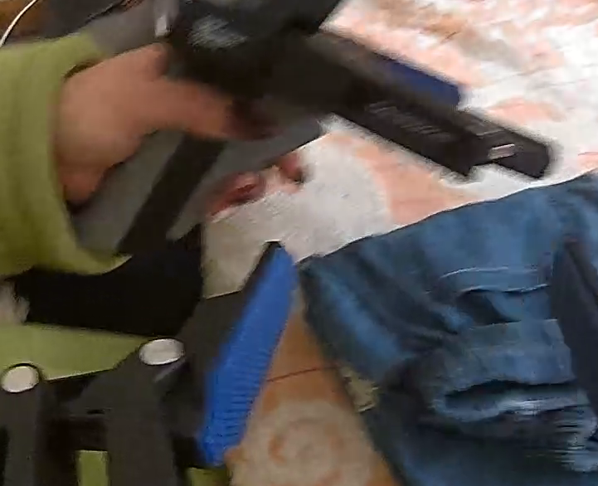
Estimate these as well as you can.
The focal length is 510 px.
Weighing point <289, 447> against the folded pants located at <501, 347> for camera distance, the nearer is the folded pants located at <501, 347>.
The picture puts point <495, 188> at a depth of 34.0cm.
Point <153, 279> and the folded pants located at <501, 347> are 23.5cm apart.
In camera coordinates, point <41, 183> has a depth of 22.1cm.
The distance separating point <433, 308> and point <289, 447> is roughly 10.1cm.
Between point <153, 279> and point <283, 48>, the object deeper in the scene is point <153, 279>.
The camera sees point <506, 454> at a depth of 19.3cm.
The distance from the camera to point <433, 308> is 21.8cm.
